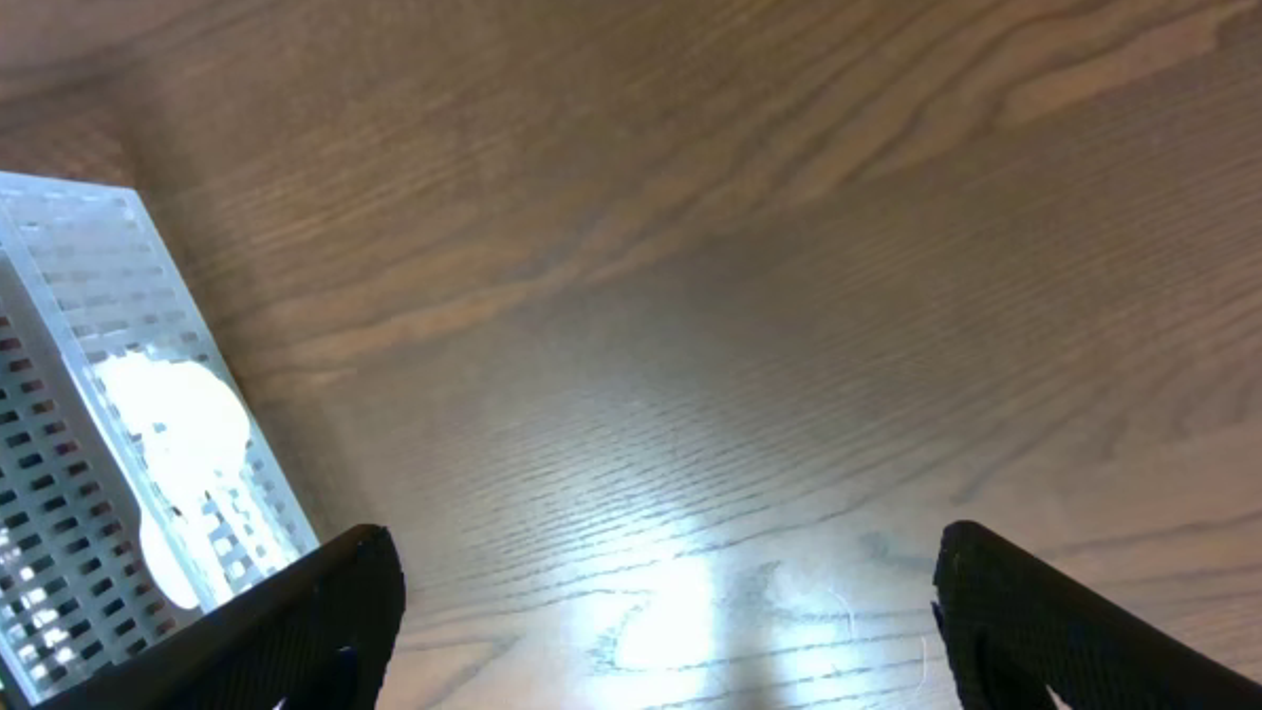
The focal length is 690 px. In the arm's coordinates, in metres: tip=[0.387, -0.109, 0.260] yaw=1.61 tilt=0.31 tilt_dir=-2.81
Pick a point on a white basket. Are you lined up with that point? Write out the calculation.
White basket: pixel (100, 347)
Where the gripper would land: (706, 326)
Error right in the picture ≈ -0.281 m
Error up in the picture ≈ -0.005 m
Picture right, in the arm's axes = (cos(yaw), sin(yaw)) = (cos(1.61), sin(1.61)) = (-0.039, 0.999)
Picture up, in the arm's axes = (-sin(yaw), cos(yaw)) = (-0.999, -0.039)
Move = error right × picture right + error up × picture up = -0.281 × (-0.039, 0.999) + (-0.005) × (-0.999, -0.039) = (0.016, -0.281) m
Target = tip + move = (0.387, -0.109) + (0.016, -0.281) = (0.403, -0.390) m
Length of the move = √(0.016² + (-0.281)²) = 0.281 m
Lined up (within 0.02 m)? 0.281 ≥ 0.02, so no
